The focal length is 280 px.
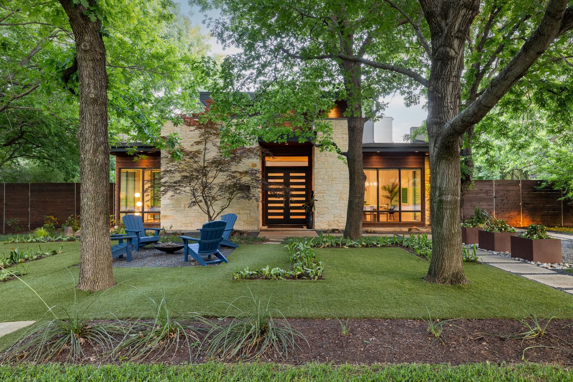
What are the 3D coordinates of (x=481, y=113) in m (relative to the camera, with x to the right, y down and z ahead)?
(2.25, -0.89, 3.25)

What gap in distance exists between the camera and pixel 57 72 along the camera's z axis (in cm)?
438

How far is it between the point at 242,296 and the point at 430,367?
1.81 m

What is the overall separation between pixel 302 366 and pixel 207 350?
2.56 ft

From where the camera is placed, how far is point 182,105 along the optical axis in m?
14.3

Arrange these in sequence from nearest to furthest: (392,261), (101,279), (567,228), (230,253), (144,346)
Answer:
(144,346) → (101,279) → (392,261) → (230,253) → (567,228)

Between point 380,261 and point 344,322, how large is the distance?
9.77 ft

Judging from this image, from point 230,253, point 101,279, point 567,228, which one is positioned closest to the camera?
point 101,279

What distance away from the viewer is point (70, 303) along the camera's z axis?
10.6 feet

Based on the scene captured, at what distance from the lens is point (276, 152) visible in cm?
1137

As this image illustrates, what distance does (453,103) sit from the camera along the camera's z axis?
157 inches

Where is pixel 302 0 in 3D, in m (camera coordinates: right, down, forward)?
(0.30, -3.68, 5.42)

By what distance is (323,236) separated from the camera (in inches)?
296

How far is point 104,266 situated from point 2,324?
1.16 metres

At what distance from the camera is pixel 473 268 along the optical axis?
4.89 meters

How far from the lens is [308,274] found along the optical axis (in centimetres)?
436

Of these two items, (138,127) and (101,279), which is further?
(138,127)

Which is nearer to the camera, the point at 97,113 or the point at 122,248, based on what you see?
the point at 97,113

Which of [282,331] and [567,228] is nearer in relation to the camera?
[282,331]

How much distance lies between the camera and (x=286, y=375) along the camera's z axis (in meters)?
1.87

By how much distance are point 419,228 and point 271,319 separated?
9993mm

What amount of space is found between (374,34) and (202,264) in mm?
5522

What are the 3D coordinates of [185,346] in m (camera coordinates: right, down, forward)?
(-0.81, 1.25, 2.26)
